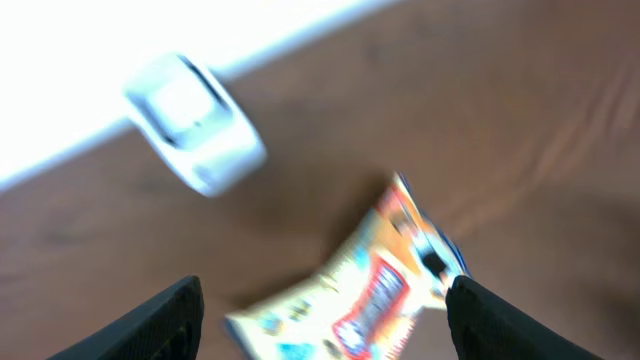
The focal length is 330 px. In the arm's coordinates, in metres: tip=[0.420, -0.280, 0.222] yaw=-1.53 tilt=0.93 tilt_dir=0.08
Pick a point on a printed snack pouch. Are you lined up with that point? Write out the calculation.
Printed snack pouch: at (345, 315)
Spot straight below the gripper: (330, 328)
Error right in the picture ≈ 0.013 m
Error up in the picture ≈ 0.010 m
Picture right, in the arm's axes = (cos(yaw), sin(yaw)) = (cos(-1.53), sin(-1.53)) = (0.041, -0.999)
Picture up, in the arm's axes = (-sin(yaw), cos(yaw)) = (0.999, 0.041)
Move = error right · picture right + error up · picture up = 0.013 · (0.041, -0.999) + 0.010 · (0.999, 0.041) = (0.011, -0.013) m
Goal = tip + move = (0.420, -0.280) + (0.011, -0.013) = (0.431, -0.293) m
Length of the move = √(0.011² + (-0.013)²) = 0.017 m
Lined up (within 0.02 m)? 0.017 < 0.02, so yes
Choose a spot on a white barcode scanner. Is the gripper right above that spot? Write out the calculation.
White barcode scanner: at (187, 115)
Spot straight below the gripper: (330, 328)
Error right in the picture ≈ -0.145 m
Error up in the picture ≈ 0.195 m
Picture right, in the arm's axes = (cos(yaw), sin(yaw)) = (cos(-1.53), sin(-1.53)) = (0.041, -0.999)
Picture up, in the arm's axes = (-sin(yaw), cos(yaw)) = (0.999, 0.041)
Move = error right · picture right + error up · picture up = -0.145 · (0.041, -0.999) + 0.195 · (0.999, 0.041) = (0.189, 0.153) m
Goal = tip + move = (0.420, -0.280) + (0.189, 0.153) = (0.609, -0.127) m
Length of the move = √(0.189² + 0.153²) = 0.243 m
Lined up (within 0.02 m)? 0.243 ≥ 0.02, so no
